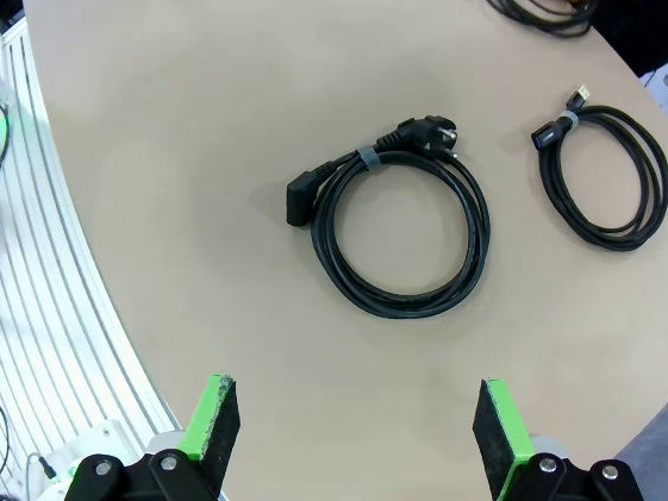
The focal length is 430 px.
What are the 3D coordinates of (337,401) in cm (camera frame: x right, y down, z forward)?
(0.3, 12.2, 33.5)

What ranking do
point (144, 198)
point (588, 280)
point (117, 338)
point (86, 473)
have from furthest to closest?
1. point (117, 338)
2. point (144, 198)
3. point (588, 280)
4. point (86, 473)

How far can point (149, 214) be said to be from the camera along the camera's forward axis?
0.377 metres

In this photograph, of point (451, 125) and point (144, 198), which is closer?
point (451, 125)

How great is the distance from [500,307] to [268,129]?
0.856ft

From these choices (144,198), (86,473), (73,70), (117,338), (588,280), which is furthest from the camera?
(117,338)

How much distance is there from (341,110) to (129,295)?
0.850 feet

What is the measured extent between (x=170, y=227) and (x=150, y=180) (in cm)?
5.5

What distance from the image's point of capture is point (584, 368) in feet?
1.077

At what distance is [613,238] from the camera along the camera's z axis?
33.6cm

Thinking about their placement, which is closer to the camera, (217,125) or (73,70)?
(217,125)

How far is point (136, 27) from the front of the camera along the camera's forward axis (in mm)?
428

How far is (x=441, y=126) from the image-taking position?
346mm

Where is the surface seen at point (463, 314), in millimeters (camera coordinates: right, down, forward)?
(107, 53, 344)

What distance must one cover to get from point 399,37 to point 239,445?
1.360 ft

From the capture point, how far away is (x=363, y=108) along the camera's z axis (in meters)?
0.387

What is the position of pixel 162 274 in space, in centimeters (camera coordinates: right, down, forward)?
(-15.3, 2.1, 36.4)

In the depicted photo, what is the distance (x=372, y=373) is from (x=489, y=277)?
0.127m

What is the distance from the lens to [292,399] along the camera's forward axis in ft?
1.106

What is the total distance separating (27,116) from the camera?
587mm

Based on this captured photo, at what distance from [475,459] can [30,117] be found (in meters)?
0.804

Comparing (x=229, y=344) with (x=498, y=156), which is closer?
(x=229, y=344)

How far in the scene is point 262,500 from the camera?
1.049ft
